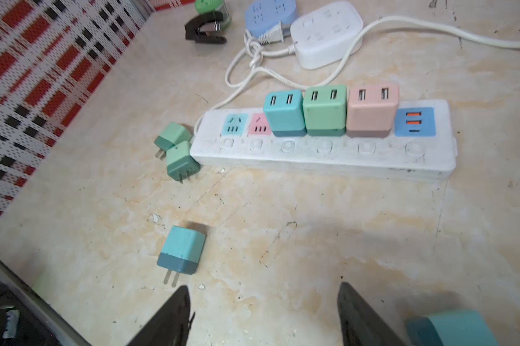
- Would moving the loose teal plug a bit to the right, as the camera sees it, bring it sideways closer to the white power strip?
A: no
B: yes
- B: yes
- To guide a person at the camera from the white power strip to the loose teal plug, do I say go right or left?
A: left
B: right
- A: left
- If this photo were flipped upside down, would the white power strip appear above the loose teal plug?
A: no
B: yes
- A: no
